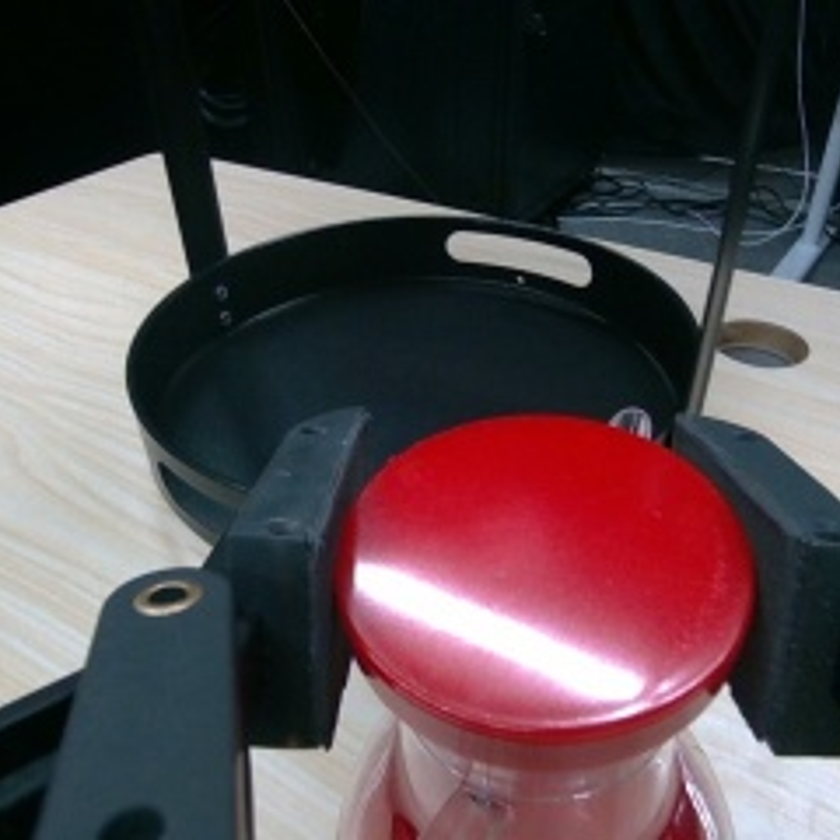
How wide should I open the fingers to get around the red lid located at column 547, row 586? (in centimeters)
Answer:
4.0 cm.
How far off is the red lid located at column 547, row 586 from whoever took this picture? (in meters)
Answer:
0.072 m.
